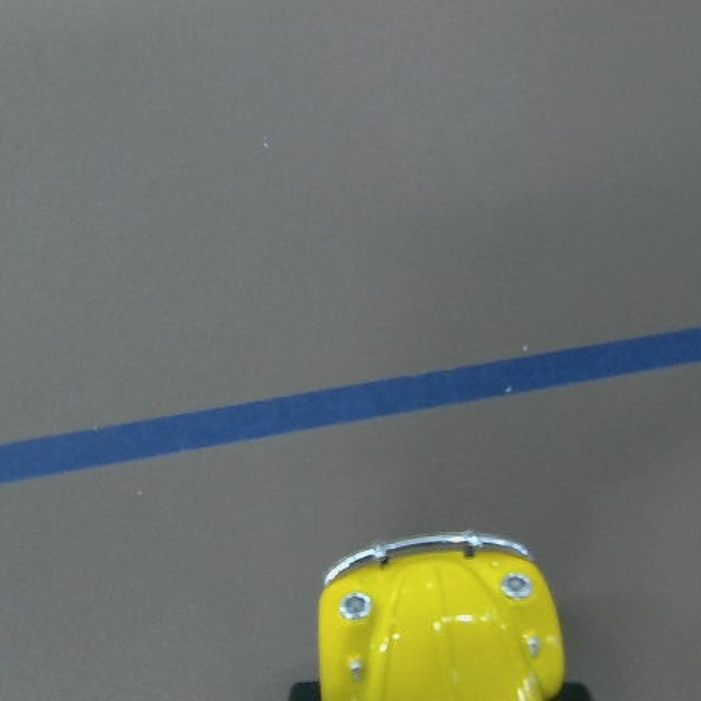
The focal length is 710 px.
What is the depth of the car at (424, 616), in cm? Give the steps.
Physical span: about 4.6 cm
Endpoints: (318, 616), (557, 616)
Apparent span = 557 - 318 = 239 px
Depth = focal length * physical span / apparent span = 710 * 4.6 / 239 = 13.7 cm
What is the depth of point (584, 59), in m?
0.231
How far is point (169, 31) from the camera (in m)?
0.218
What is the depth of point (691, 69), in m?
0.234
